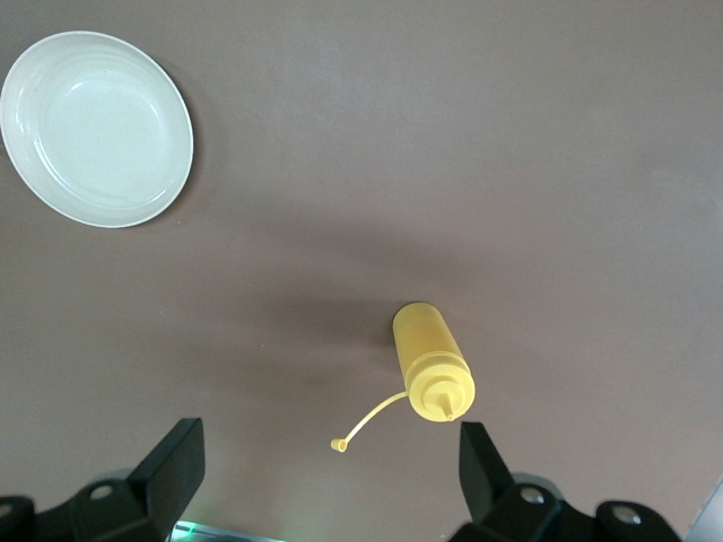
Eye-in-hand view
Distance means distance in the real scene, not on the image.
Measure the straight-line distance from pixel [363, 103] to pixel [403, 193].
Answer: 11.0 centimeters
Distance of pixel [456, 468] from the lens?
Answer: 62.0 centimeters
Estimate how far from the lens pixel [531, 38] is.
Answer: 46.9 centimeters
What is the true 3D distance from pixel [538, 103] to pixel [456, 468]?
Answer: 49.1 centimeters
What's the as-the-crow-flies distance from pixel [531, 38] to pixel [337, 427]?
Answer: 52.8 centimeters
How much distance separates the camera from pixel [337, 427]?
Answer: 59.5 centimeters
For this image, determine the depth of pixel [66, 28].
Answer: 45.4 centimeters
